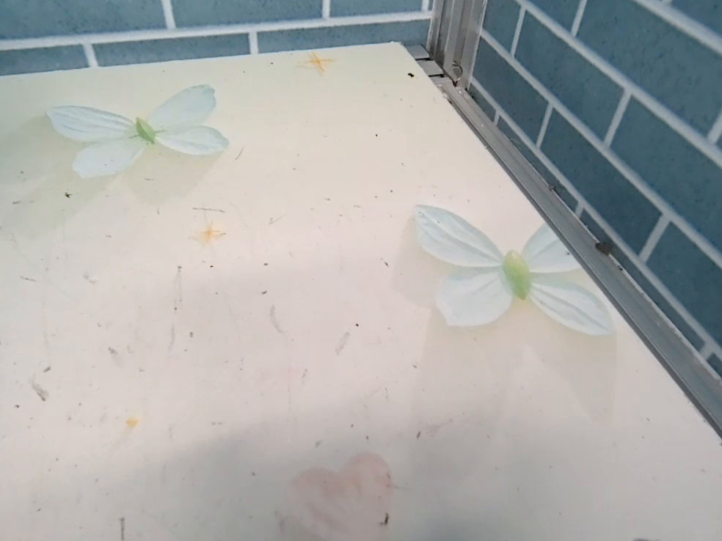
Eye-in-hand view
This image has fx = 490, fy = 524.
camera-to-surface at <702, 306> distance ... 29.1 centimetres.
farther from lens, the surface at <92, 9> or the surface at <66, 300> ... The surface at <92, 9>.
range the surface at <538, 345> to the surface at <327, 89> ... 24.4 centimetres.
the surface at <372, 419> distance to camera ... 19.9 centimetres.
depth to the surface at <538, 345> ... 23.3 centimetres.
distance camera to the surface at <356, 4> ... 41.7 centimetres.
